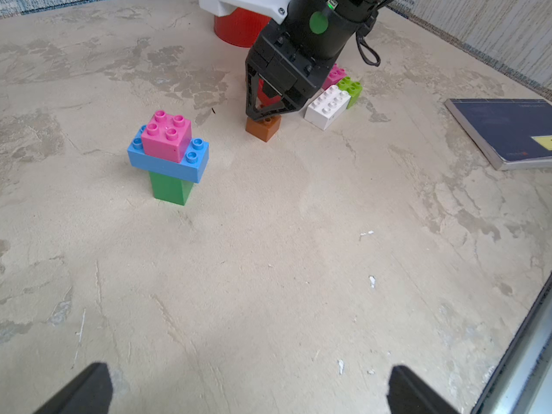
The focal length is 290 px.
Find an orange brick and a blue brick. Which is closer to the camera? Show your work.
Orange brick: pixel (261, 128), depth ~ 33.9 cm
Blue brick: pixel (183, 170), depth ~ 24.4 cm
Comparison: 24.4 < 33.9
Closer: blue brick
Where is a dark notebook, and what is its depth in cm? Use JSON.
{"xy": [524, 134], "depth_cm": 39.9}
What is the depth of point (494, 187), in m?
0.351
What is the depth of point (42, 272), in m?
0.236
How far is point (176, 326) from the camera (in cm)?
22.5
